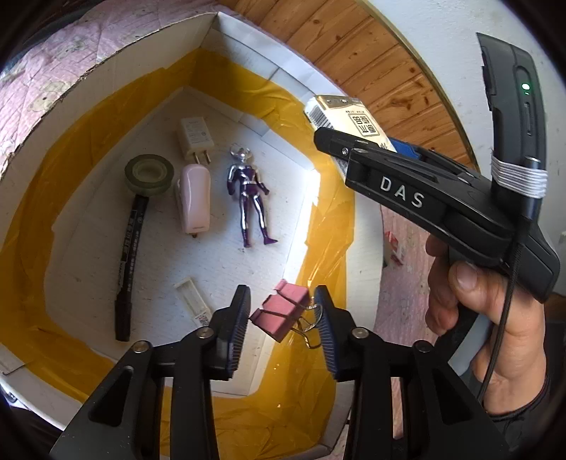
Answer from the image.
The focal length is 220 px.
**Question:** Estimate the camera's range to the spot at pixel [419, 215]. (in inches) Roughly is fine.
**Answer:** It's roughly 3in from the lens.

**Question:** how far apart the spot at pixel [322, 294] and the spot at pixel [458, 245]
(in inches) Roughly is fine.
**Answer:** I'd say 3in.

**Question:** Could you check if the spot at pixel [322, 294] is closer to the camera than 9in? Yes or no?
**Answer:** yes

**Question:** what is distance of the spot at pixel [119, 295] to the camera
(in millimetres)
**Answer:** Roughly 135mm from the viewpoint.

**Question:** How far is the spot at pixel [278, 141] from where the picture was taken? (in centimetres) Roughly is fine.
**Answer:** Around 27cm.

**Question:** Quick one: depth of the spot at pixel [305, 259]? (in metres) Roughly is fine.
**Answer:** Roughly 0.23m from the viewpoint.

